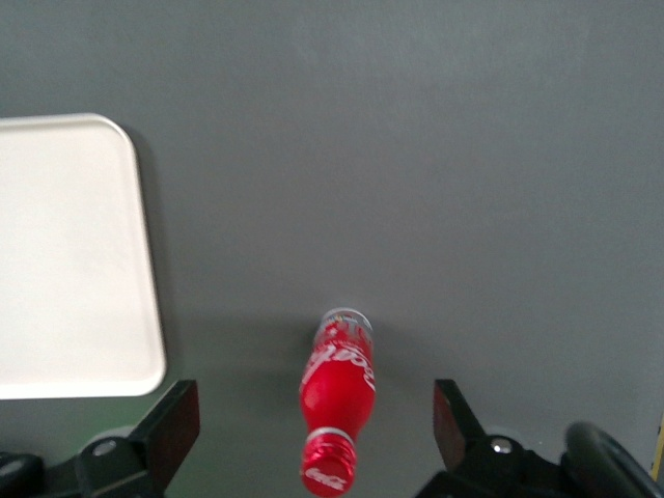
[request] Is the robot's tool lined up with the coke bottle at x=337, y=405, allowing 1 inch of error? Yes or no?
[reply] No
[request] Need to know: does aligning with the tray at x=72, y=253 require a leftward move of the jaws? Yes or no?
[reply] Yes
[request] Along the gripper's pointing direction, how far is the fingertip plane from the tray at x=72, y=253, in inches?
[reply] 8.7
[request] Say whether I should move up or down, in my camera's view, to point at the tray at x=72, y=253.
[reply] up
